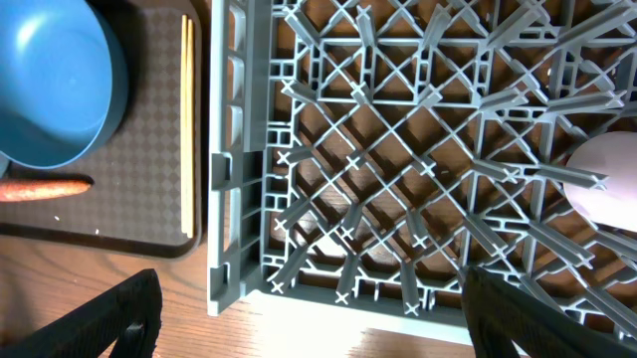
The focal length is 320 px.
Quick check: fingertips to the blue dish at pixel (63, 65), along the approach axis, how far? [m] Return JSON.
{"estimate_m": 0.330}
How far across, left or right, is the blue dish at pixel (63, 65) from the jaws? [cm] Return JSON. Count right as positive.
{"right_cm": -30.4}
